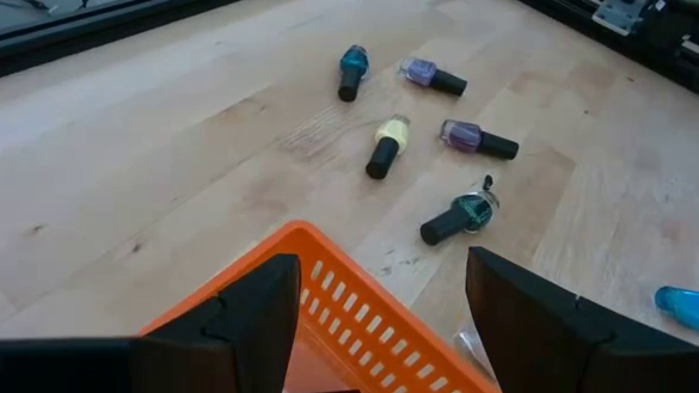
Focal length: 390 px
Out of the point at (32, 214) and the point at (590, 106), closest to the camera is the point at (32, 214).
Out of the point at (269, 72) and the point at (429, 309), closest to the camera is the point at (429, 309).
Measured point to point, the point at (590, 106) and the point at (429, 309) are 322 millimetres apart.
